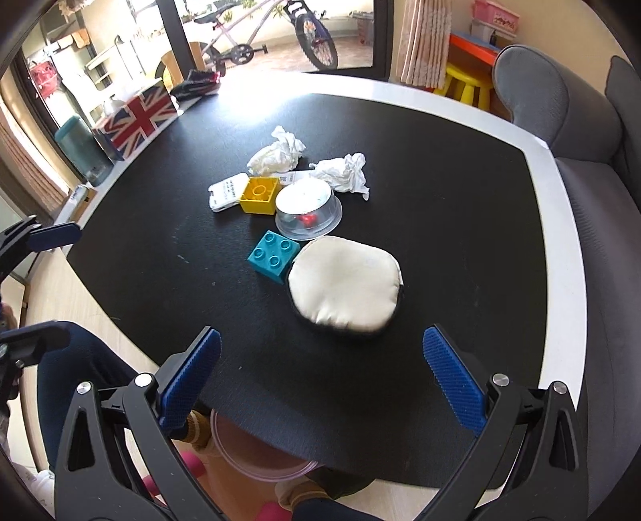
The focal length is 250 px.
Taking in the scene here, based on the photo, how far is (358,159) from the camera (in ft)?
0.71

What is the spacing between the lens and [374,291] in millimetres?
168

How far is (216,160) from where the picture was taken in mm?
289

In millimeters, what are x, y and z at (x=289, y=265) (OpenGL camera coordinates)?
(-24, -4, -191)

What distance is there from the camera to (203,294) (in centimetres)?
20.2

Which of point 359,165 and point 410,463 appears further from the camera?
point 359,165

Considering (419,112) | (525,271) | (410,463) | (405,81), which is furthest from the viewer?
(405,81)

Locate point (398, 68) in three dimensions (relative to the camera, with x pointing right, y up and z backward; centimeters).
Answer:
(42.3, 103.1, -98.3)

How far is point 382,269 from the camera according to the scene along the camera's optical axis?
17.7 centimetres

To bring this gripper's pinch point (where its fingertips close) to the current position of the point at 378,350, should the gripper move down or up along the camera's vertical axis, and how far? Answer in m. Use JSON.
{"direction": "down", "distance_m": 0.030}

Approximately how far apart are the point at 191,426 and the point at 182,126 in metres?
0.61

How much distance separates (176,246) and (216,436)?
0.35 metres

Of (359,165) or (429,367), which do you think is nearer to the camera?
(429,367)

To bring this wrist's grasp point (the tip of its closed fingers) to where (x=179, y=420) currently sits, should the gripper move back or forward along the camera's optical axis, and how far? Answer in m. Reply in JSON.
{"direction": "back", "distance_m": 0.067}

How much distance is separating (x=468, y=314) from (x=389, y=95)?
36.5 cm

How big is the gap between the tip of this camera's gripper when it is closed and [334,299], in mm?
41

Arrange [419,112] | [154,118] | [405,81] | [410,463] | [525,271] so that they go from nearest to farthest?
[410,463]
[525,271]
[419,112]
[154,118]
[405,81]

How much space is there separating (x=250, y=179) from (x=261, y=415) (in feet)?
0.69

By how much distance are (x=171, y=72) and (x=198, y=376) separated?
69.53 inches

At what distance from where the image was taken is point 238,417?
15.3cm

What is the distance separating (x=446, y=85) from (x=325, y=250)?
1.34 m

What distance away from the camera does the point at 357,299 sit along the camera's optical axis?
166 mm

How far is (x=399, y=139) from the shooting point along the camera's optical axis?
27.7 cm

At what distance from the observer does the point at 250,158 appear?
282 mm

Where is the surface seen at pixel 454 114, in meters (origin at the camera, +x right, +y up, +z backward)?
(0.223, 0.241, -0.309)

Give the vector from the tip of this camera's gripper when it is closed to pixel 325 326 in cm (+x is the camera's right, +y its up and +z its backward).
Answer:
(0.3, -0.8, -3.2)

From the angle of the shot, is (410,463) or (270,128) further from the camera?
(270,128)
